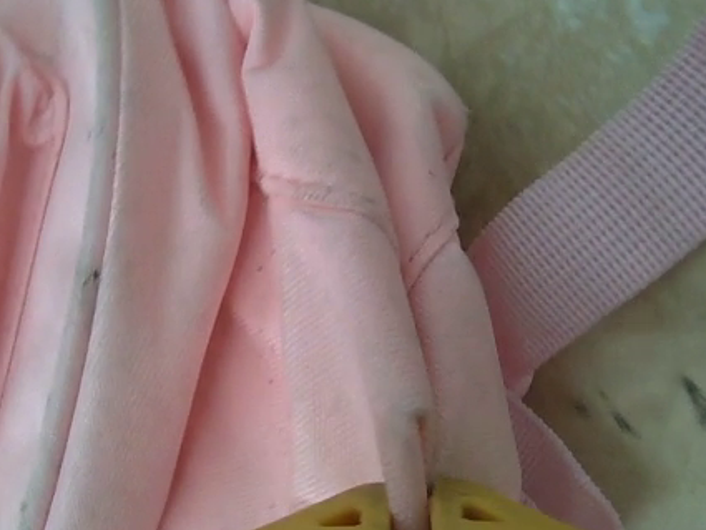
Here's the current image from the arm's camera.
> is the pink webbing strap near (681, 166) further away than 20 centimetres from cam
no
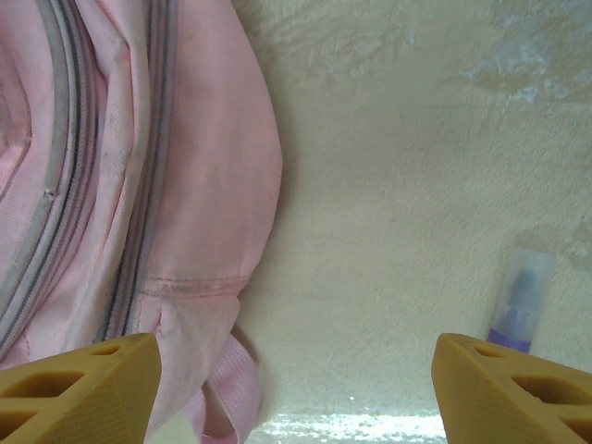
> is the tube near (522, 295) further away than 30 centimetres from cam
no
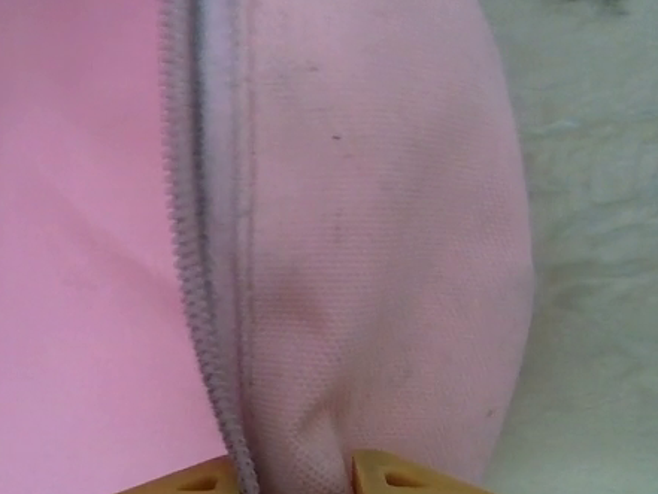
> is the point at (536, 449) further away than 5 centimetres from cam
yes
